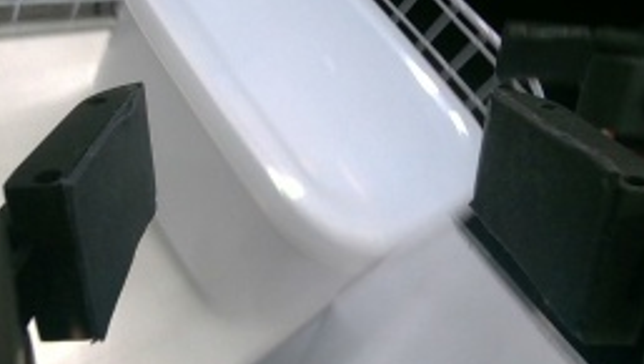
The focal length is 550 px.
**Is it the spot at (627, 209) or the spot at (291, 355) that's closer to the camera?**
The spot at (627, 209)

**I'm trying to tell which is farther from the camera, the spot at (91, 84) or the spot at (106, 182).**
The spot at (91, 84)

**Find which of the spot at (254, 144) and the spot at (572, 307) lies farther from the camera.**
The spot at (254, 144)

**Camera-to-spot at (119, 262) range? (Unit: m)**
About 0.089 meters

